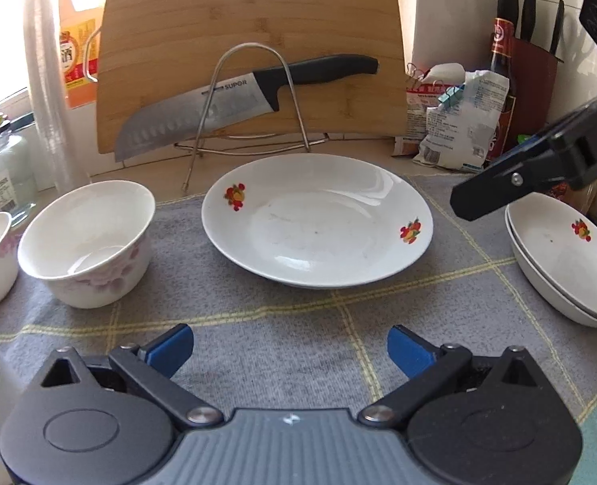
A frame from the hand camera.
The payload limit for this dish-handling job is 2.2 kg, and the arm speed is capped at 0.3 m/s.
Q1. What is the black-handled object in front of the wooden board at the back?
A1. It is a kitchen knife.

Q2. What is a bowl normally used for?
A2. Holding food or soup

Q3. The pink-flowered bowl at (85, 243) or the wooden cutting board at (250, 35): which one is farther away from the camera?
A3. the wooden cutting board

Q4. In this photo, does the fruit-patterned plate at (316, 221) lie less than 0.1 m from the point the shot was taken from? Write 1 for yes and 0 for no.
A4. 0

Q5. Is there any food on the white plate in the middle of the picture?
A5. No, it's empty.

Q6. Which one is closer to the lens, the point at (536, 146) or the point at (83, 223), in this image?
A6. the point at (536, 146)

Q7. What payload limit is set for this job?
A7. The payload limit is 2.2 kg.

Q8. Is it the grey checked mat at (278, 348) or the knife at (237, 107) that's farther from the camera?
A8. the knife

